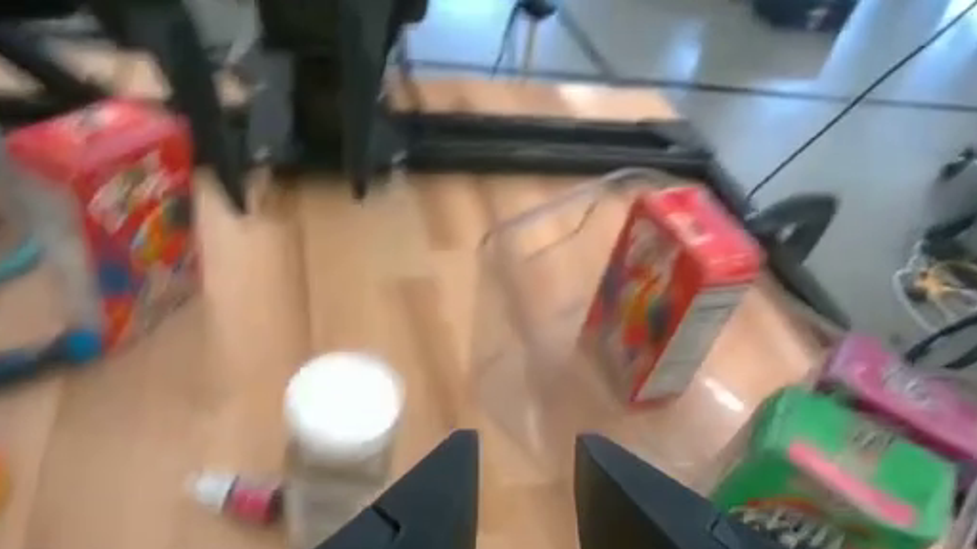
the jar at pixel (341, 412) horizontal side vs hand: left
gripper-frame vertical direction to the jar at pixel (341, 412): down
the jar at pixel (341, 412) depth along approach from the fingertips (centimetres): 11.8
